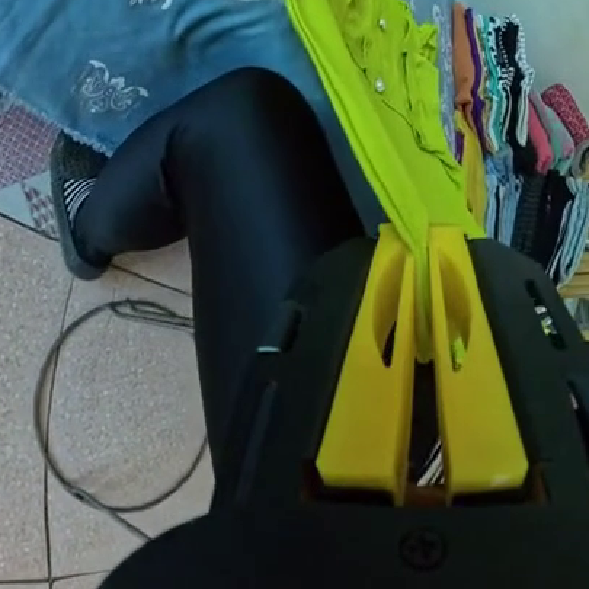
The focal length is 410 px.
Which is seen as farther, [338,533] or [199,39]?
[199,39]

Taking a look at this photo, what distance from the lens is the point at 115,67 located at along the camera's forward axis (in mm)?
528

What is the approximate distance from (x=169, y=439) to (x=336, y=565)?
1374 mm

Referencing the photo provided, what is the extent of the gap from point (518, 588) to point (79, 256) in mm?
1094

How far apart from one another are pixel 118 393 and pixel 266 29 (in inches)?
40.44

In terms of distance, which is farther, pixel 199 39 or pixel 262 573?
pixel 199 39

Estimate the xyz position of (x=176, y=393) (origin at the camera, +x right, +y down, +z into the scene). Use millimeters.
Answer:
(-385, 313, 1309)

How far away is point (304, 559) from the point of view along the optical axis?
54 millimetres

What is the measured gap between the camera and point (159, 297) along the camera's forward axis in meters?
1.21

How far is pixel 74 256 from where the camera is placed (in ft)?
3.19

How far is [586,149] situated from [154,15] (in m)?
2.05

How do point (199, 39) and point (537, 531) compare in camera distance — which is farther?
point (199, 39)

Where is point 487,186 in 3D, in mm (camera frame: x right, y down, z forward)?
(913, -516, 1756)

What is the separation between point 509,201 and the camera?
5.649ft

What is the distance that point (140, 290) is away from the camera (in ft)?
3.81

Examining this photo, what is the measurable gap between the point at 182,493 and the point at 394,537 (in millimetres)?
1471

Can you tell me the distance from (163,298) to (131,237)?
1.706 feet

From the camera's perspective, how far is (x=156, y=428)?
1.25 m

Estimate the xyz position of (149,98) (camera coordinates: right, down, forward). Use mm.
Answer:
(-249, -298, 605)

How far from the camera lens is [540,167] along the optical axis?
172.8 cm

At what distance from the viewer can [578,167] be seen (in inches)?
68.42
